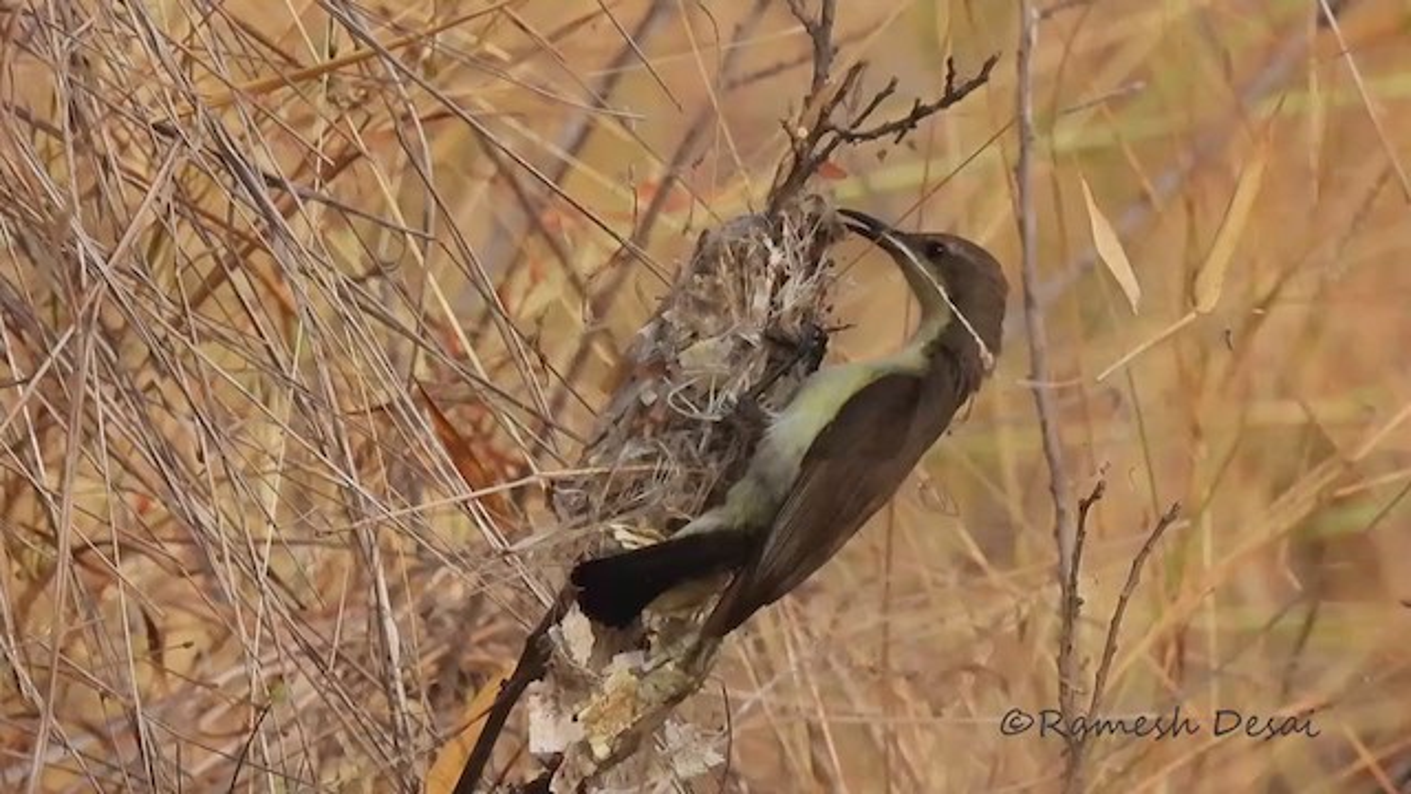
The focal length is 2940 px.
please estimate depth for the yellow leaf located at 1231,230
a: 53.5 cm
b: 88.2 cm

a

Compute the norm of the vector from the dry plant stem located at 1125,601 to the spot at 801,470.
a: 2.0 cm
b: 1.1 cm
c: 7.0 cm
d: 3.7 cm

c

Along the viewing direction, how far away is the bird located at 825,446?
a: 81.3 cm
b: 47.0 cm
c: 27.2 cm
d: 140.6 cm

b

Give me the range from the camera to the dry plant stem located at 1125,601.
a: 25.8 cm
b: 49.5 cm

b

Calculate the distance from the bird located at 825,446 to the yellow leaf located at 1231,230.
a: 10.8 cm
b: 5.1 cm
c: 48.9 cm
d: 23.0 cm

a

